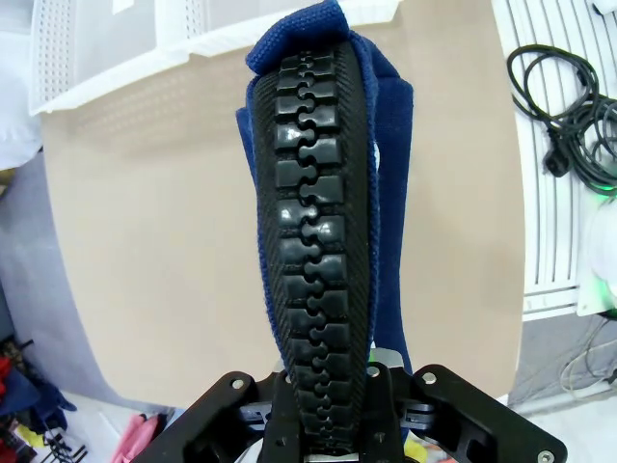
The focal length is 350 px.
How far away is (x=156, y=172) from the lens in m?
0.369

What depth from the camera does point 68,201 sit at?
40.6 centimetres

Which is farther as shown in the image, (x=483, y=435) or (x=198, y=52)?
(x=198, y=52)

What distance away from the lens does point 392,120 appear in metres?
0.128

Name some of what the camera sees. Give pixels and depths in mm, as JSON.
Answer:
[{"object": "pouch", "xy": [323, 222], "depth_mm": 65}]

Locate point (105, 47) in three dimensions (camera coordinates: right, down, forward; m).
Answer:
(-0.260, -0.240, 0.343)

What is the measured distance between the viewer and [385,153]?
5.13 inches

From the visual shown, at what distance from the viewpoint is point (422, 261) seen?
33.7 cm

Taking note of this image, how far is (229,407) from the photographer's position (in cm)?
9.4

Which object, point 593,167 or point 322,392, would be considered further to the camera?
point 593,167

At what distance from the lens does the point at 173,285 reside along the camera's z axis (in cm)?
39.8

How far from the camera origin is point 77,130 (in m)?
0.379

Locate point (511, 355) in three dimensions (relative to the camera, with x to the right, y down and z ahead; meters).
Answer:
(0.231, 0.136, 0.340)

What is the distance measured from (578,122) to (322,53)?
1.627 ft

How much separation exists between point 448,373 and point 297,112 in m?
0.089

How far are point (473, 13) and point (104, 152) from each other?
0.449m

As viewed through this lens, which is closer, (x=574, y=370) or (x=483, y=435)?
(x=483, y=435)

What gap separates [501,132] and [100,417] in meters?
2.723
